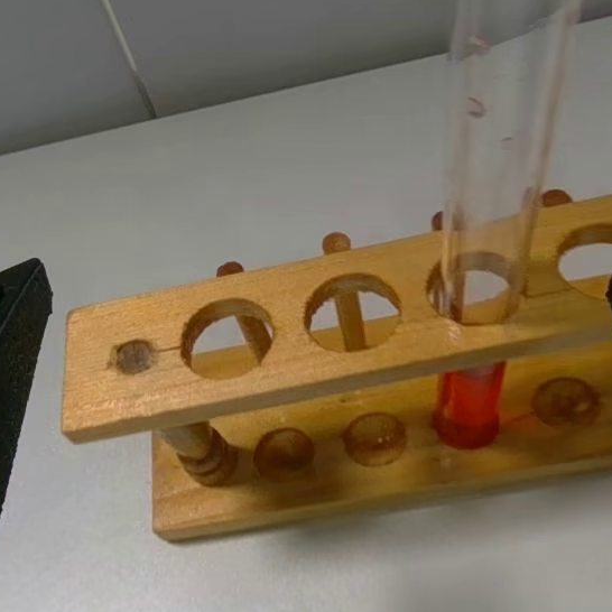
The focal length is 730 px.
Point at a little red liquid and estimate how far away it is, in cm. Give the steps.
Position in the image: (470, 390)
Edge pixels: (438, 401), (498, 407)
Size in the image = √((498 - 438)² + (407 - 401)²) = 60 px
Physical size ≈ 1.7 cm
Depth = focal length · physical size / size in the image = 730 · 1.7 / 60 = 20.7 cm
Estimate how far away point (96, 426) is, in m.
0.166
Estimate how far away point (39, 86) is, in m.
0.362
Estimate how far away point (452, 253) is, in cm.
14.6
